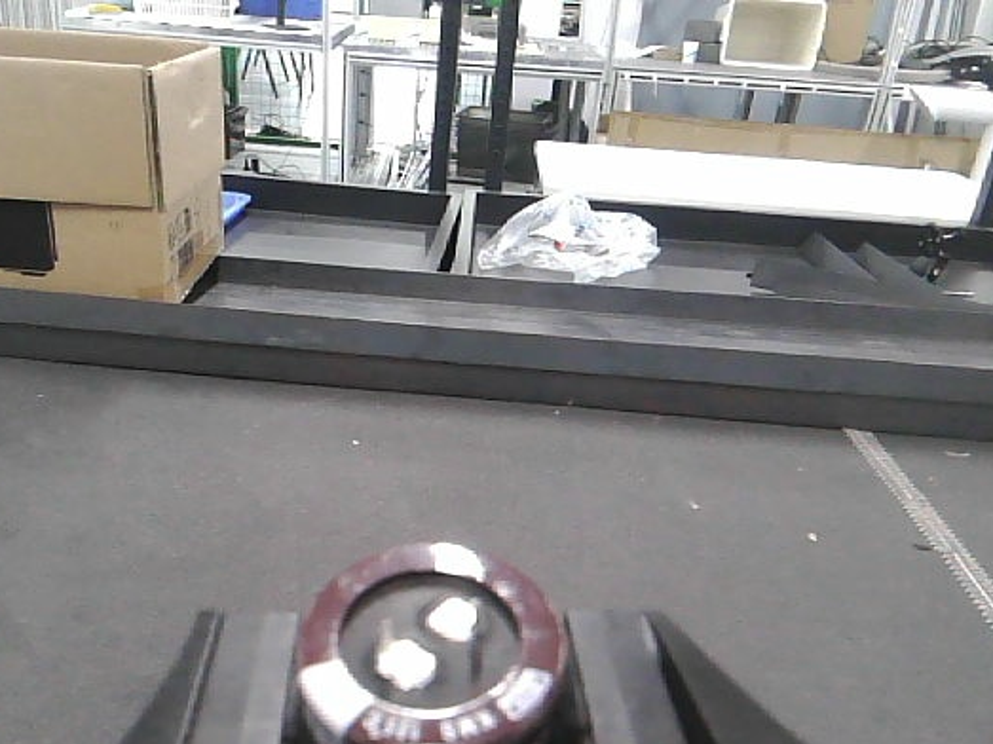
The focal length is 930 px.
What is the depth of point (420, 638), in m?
0.10
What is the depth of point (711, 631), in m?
0.65
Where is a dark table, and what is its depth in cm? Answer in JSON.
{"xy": [52, 513], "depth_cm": 72.9}
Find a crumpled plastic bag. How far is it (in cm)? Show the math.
Position in the image: (566, 236)
Opposite edges: (498, 229), (660, 248)
Size in the image = √((660 - 498)² + (248 - 229)²) = 163 px
Physical size ≈ 28.2 cm
Distance = focal length · physical size / size in the image = 930 · 28.2 / 163 = 160.9 cm
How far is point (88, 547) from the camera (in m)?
0.69
